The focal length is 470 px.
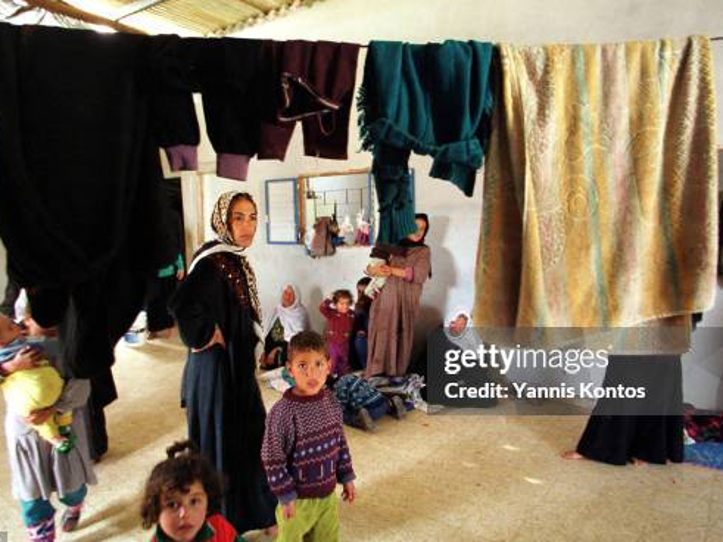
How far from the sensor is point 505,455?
2808mm

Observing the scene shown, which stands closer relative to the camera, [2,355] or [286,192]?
[2,355]

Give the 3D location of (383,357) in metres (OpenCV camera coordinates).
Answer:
(0.17, 0.67, 3.64)

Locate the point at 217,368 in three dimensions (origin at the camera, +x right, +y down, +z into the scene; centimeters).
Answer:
(-56, 38, 179)

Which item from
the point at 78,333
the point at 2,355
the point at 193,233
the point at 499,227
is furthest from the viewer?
the point at 193,233

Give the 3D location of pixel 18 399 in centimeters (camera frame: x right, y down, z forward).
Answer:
(-130, 49, 173)

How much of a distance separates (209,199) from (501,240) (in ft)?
15.3

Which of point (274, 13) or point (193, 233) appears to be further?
point (193, 233)

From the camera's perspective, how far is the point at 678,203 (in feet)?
3.59

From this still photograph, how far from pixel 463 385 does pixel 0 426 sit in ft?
10.9

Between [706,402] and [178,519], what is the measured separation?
11.2 feet

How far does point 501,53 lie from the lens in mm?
1094

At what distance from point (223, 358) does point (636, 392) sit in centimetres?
226

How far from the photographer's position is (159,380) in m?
4.08

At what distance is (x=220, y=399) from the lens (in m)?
1.79

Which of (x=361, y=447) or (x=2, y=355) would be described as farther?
(x=361, y=447)

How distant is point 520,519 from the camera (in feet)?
7.24

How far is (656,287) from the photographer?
112 centimetres

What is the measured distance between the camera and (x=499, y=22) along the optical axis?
11.1ft

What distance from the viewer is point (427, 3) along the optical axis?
3648mm

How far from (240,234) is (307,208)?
8.75ft

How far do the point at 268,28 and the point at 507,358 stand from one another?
356 cm

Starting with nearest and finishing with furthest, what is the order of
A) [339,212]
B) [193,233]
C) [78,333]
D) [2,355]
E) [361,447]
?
[78,333] < [2,355] < [361,447] < [339,212] < [193,233]
